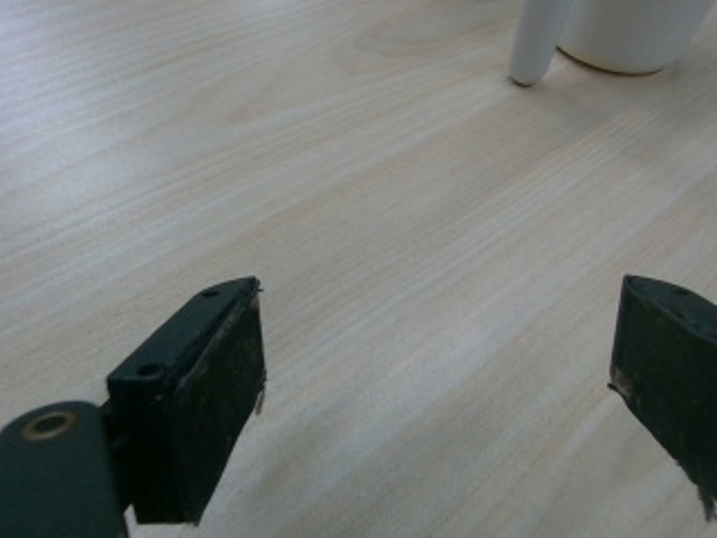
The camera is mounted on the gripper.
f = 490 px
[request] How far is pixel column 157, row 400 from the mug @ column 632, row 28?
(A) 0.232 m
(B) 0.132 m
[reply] (A) 0.232 m
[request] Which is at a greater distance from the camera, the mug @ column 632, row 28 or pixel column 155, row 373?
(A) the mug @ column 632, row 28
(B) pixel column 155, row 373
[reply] (A) the mug @ column 632, row 28
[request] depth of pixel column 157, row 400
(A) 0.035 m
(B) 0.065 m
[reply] (B) 0.065 m
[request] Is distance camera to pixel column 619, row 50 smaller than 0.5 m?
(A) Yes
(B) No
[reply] (A) Yes
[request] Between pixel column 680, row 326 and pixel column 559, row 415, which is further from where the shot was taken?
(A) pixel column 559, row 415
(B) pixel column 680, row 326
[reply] (A) pixel column 559, row 415
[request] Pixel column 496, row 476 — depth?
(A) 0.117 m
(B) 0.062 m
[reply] (A) 0.117 m
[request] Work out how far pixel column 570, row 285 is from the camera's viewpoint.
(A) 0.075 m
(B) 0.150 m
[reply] (B) 0.150 m
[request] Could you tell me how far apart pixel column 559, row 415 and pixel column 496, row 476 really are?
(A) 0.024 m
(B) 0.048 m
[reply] (A) 0.024 m
